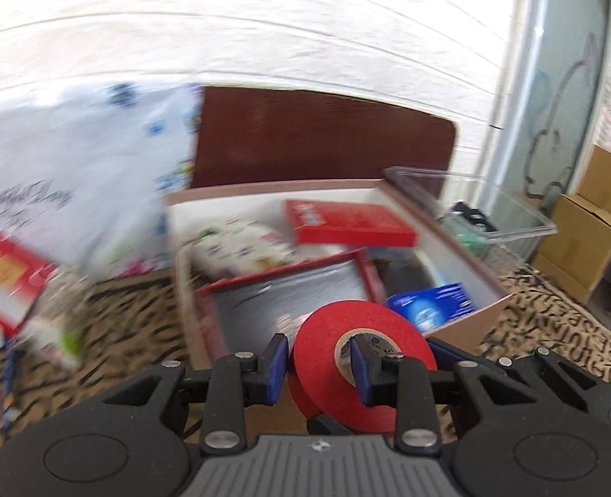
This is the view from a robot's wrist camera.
Tell me how much more distant the red carton at x=352, y=221 is than the red-framed dark tray at x=289, y=294. I need it in cm.
=> 9.8 centimetres
For the log: distance between the red tape roll at x=325, y=361 and the open box at x=280, y=190 in cm?
=> 32.0 centimetres
How far back from the lens is the white bag at x=55, y=181 in cm?
=> 30.8 centimetres
